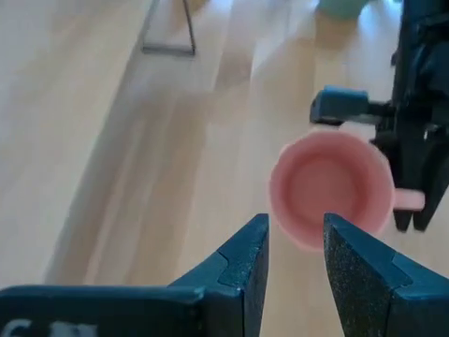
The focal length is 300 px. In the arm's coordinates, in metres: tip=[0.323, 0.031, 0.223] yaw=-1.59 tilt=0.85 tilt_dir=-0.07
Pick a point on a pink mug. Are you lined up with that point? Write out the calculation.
Pink mug: at (331, 178)
Spot straight below the gripper: (264, 298)
Error right in the image ≈ 0.046 m
Error up in the image ≈ 0.072 m
Image right, in the arm's axes = (cos(yaw), sin(yaw)) = (cos(-1.59), sin(-1.59)) = (-0.019, -1.000)
Image up, in the arm's axes = (-sin(yaw), cos(yaw)) = (1.000, -0.019)
Move = error right × image right + error up × image up = 0.046 × (-0.019, -1.000) + 0.072 × (1.000, -0.019) = (0.071, -0.047) m
Goal = tip + move = (0.323, 0.031) + (0.071, -0.047) = (0.394, -0.016) m
Distance to move = √(0.071² + (-0.047)²) = 0.085 m
Lined up (within 0.02 m)? 0.085 ≥ 0.02, so no
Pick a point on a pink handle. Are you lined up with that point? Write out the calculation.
Pink handle: at (410, 197)
Spot straight below the gripper: (264, 298)
Error right in the image ≈ 0.104 m
Error up in the image ≈ 0.057 m
Image right, in the arm's axes = (cos(yaw), sin(yaw)) = (cos(-1.59), sin(-1.59)) = (-0.019, -1.000)
Image up, in the arm's axes = (-sin(yaw), cos(yaw)) = (1.000, -0.019)
Move = error right × image right + error up × image up = 0.104 × (-0.019, -1.000) + 0.057 × (1.000, -0.019) = (0.055, -0.105) m
Goal = tip + move = (0.323, 0.031) + (0.055, -0.105) = (0.378, -0.074) m
Distance to move = √(0.055² + (-0.105)²) = 0.119 m
Lined up (within 0.02 m)? 0.119 ≥ 0.02, so no
